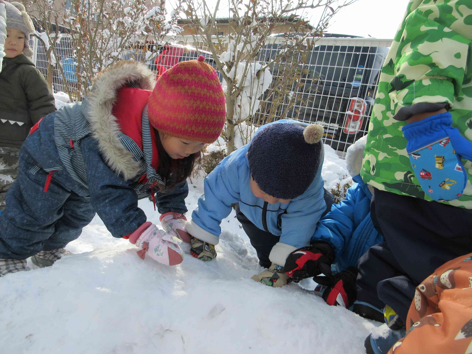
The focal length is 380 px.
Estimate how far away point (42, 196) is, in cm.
104.7
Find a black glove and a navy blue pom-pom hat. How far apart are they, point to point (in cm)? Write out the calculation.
Black glove: at (309, 261), depth ≈ 94.9 cm
Navy blue pom-pom hat: at (286, 158), depth ≈ 90.8 cm
Offset in the image plane ≈ 26.1 cm
Depth offset = 94.9 - 90.8 = 4.1 cm
Total distance = sqrt(offset in the image plane^2 + depth offset^2) = sqrt(26.1^2 + 4.1^2) = 26.4 cm
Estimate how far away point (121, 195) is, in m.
0.936
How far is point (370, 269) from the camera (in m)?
0.869
